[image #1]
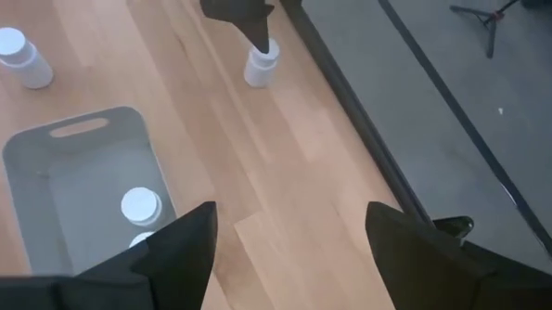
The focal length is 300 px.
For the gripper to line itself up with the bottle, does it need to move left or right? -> Left.
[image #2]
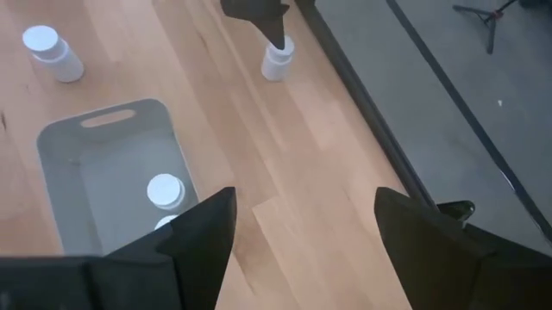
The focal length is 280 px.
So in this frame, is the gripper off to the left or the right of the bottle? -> Right.
